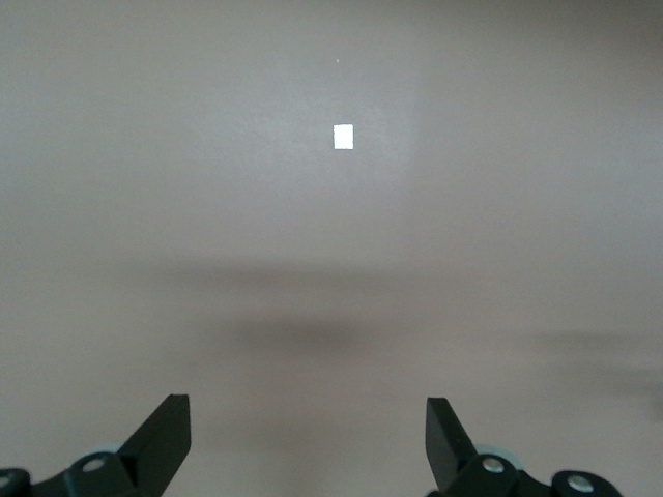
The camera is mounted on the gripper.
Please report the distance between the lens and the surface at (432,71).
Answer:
51.3 centimetres
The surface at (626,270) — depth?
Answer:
57.5 centimetres
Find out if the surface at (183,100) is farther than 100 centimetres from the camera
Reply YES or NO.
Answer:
NO
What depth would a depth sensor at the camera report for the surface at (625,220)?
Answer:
56.3 centimetres
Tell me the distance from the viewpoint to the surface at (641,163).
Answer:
55.2 centimetres
